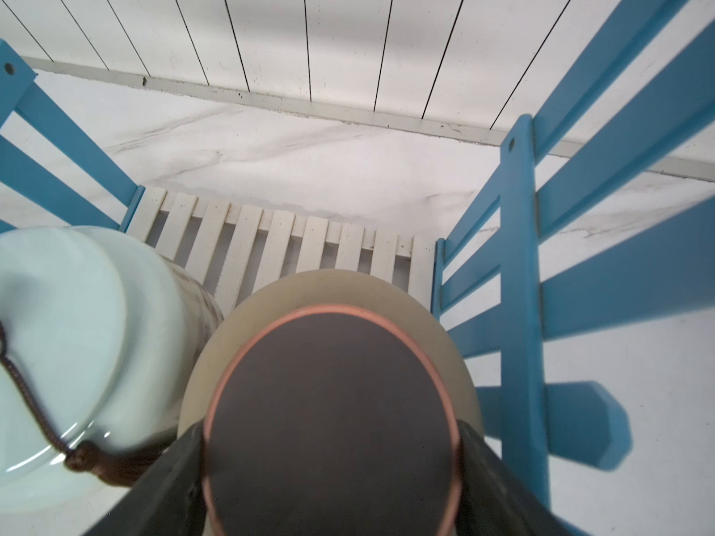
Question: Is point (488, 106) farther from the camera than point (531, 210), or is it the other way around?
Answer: point (488, 106)

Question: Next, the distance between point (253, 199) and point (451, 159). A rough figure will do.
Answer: 20 centimeters

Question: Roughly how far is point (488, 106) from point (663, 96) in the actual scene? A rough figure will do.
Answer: 28 centimeters

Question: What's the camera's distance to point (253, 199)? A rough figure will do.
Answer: 29 centimeters

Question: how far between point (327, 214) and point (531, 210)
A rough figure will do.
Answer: 19 centimeters

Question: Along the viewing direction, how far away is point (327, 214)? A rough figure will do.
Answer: 29 centimeters

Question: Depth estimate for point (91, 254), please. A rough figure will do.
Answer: 12 centimeters

